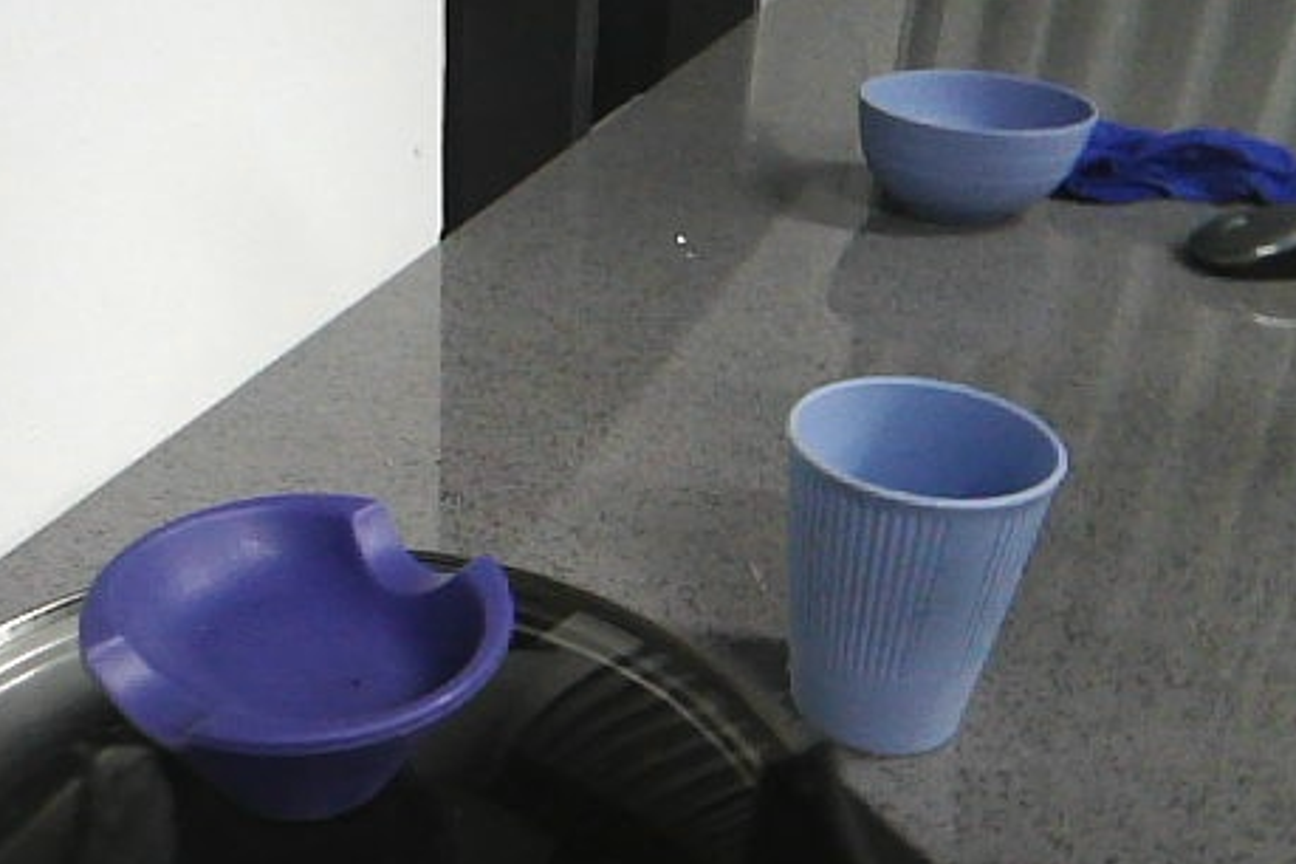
Tell me how wide the blue cup seen at (930, 580) is. Reply in plain English.
Around 68 mm, I'd say.
What's the biggest dimension of the blue cup seen at (930, 580)? Reply in plain English.
Around 120 mm long.
What's the camera's distance to the blue cup seen at (930, 580)? Reply in plain English.
412 mm.
what is distance of the blue cloth to the camera
Reply in plain English.
Roughly 950 mm from the viewpoint.
